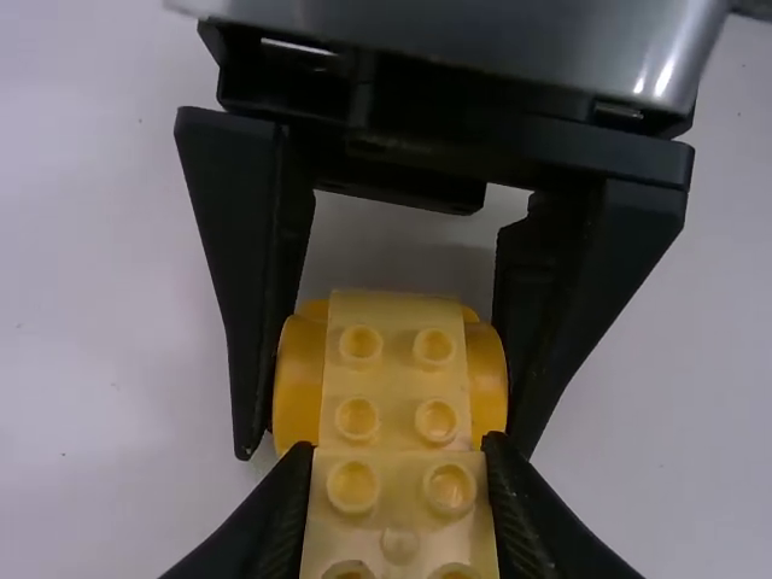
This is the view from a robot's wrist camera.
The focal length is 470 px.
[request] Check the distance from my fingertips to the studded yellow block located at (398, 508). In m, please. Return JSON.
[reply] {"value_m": 0.013}
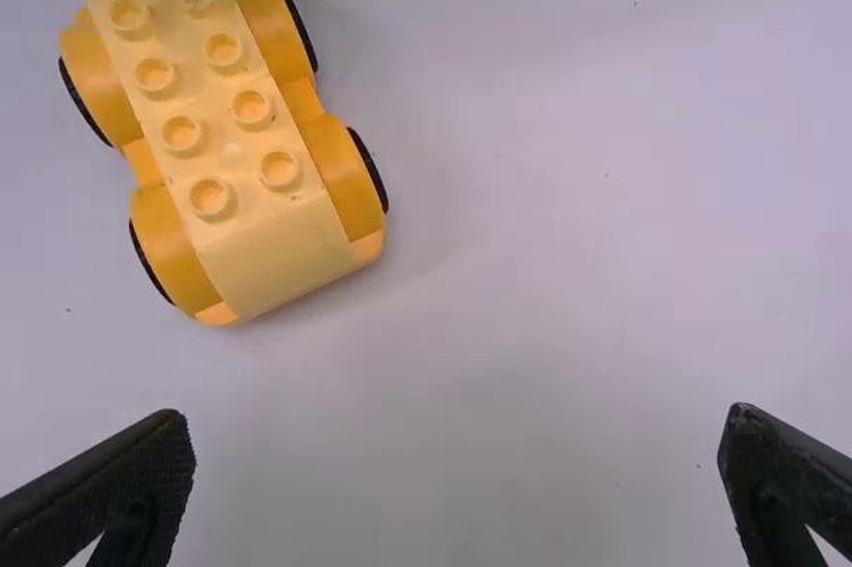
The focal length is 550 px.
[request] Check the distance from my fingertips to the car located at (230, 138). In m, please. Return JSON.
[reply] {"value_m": 0.082}
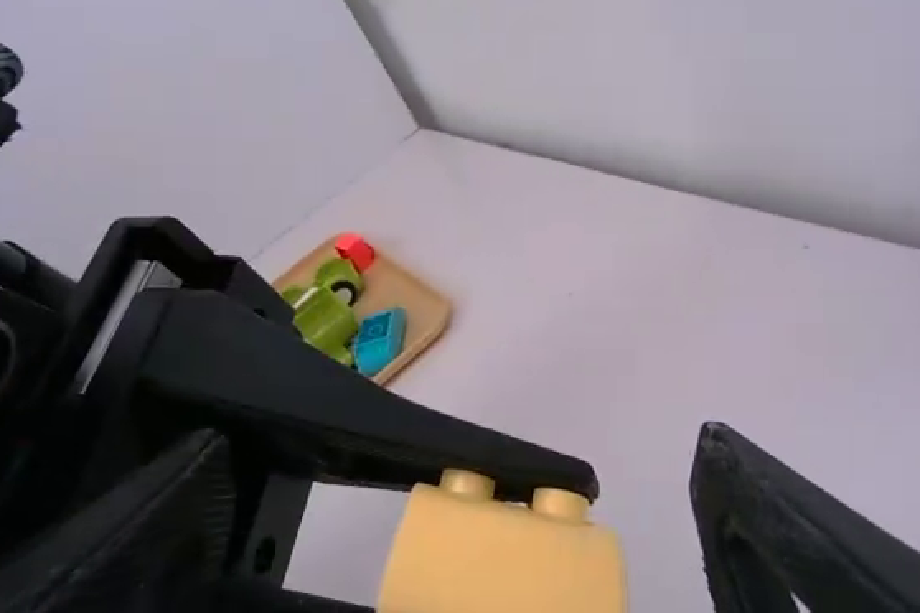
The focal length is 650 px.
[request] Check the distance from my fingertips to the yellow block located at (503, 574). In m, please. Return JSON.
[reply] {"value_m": 0.016}
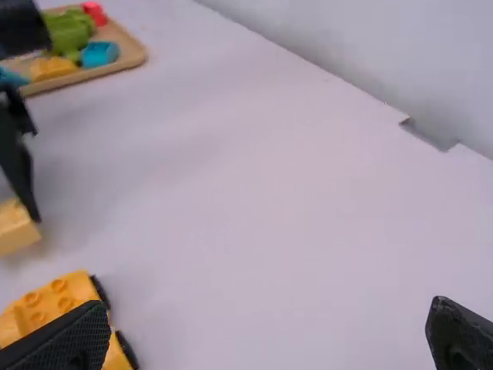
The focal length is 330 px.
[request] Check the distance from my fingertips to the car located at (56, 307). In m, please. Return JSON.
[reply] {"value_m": 0.180}
